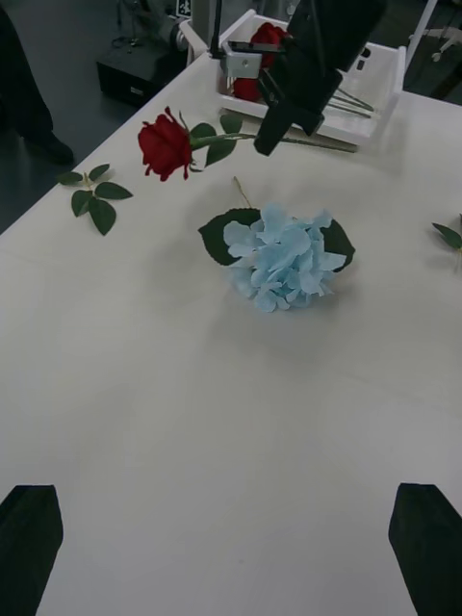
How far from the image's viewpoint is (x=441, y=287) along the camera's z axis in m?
0.557

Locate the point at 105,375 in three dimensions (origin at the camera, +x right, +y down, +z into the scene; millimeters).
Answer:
(-138, 76, 421)

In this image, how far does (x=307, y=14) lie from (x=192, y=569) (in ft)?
1.803

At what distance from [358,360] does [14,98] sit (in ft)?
6.228

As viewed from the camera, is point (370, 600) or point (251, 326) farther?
point (251, 326)

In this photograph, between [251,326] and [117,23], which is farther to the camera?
[117,23]

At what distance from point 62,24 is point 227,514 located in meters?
3.701

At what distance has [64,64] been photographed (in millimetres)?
2491

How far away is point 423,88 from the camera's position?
2886mm

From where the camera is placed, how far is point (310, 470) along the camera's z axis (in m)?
0.383

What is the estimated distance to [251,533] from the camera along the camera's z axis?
0.344 m

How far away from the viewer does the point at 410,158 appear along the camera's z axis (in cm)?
76.9

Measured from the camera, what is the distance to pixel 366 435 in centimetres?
41.0

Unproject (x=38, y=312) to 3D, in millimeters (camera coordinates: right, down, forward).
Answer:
(-233, 5, 460)

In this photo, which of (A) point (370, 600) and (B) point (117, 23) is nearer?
(A) point (370, 600)

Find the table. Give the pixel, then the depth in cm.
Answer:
[284,255], 42.8 cm

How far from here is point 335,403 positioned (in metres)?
0.429

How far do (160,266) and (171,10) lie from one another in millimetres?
2236
